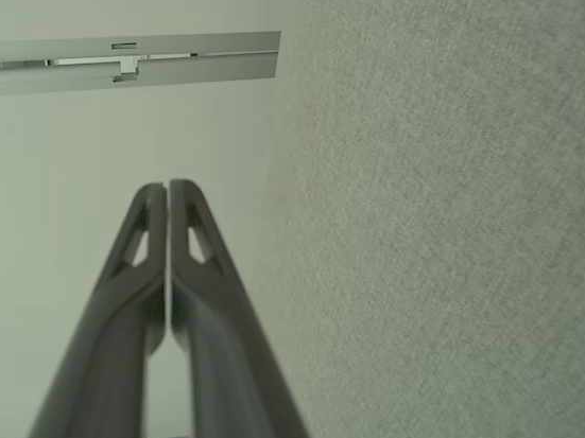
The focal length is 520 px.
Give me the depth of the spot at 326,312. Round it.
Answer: around 34 centimeters
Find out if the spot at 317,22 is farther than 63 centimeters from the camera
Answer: nope
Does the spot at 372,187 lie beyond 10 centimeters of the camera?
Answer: yep
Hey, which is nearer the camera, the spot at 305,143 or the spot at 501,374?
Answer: the spot at 501,374
